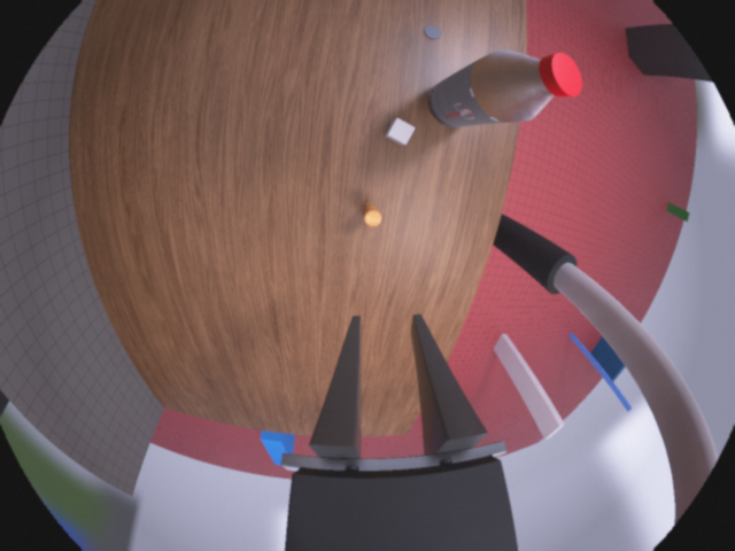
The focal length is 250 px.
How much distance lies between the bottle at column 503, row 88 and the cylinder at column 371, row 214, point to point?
18.6 centimetres
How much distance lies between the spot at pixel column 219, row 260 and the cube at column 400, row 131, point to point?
30.5 centimetres
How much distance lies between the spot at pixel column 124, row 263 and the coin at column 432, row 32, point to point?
61.9 centimetres
